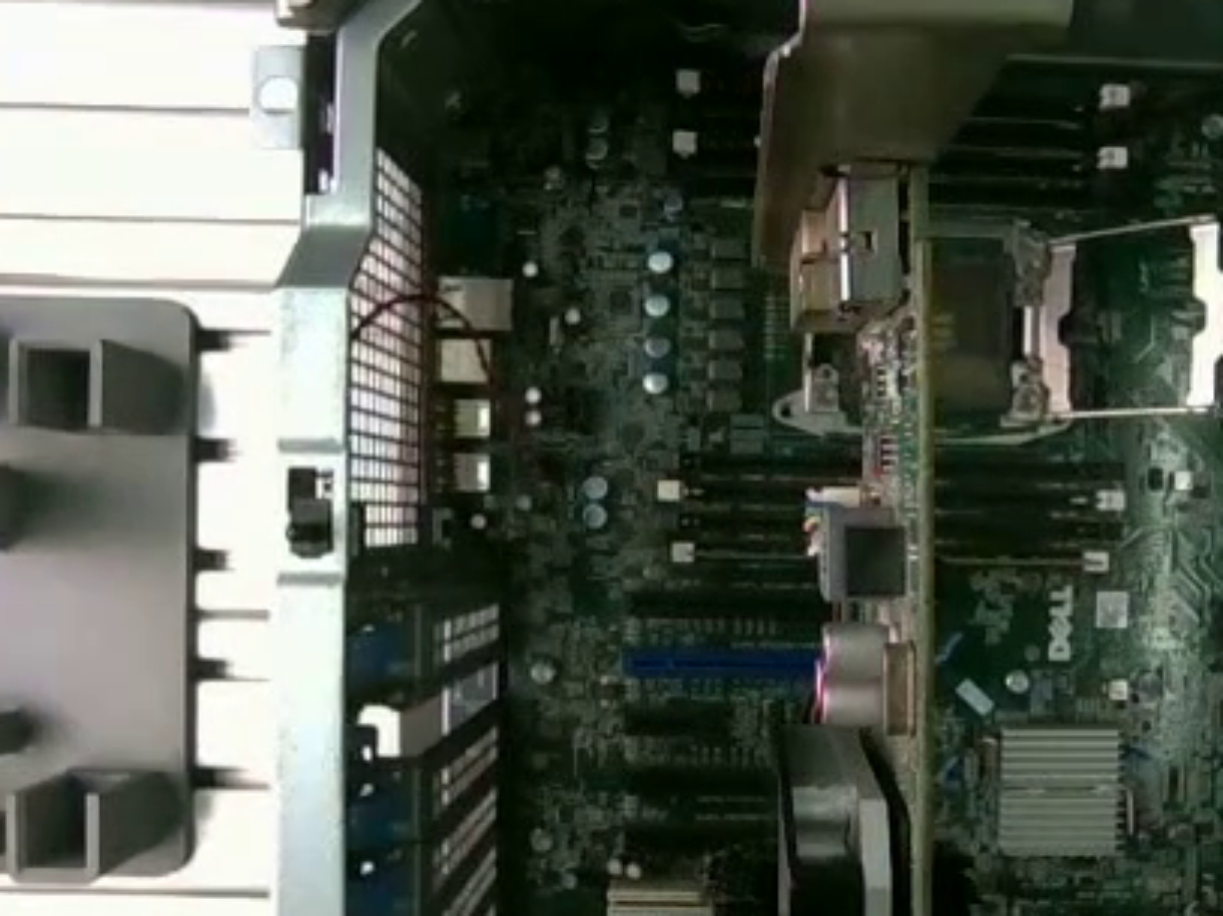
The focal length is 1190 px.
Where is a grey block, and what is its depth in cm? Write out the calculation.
Pixel: (79, 824)
Opposite edges: (7, 827), (181, 827)
Span in pixels = 181 - 7 = 174 px
True span ≈ 5.6 cm
Distance from the camera = focal length * true span / span in pixels = 1190 * 5.6 / 174 = 38.3 cm
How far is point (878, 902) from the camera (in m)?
0.125
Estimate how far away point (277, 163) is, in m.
0.424
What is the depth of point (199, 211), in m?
0.425
